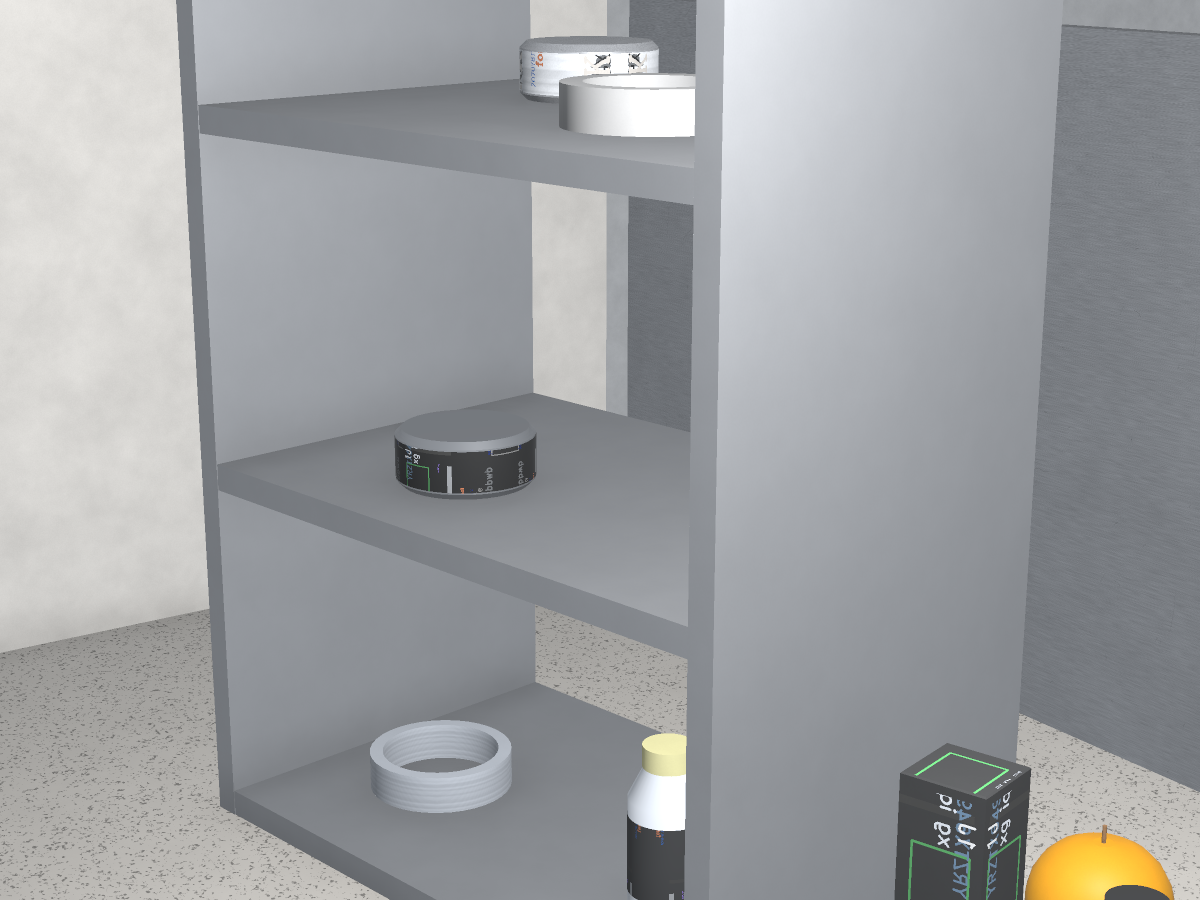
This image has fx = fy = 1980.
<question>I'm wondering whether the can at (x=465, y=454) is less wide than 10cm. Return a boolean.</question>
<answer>True</answer>
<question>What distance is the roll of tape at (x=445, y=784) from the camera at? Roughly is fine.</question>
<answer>About 126cm</answer>
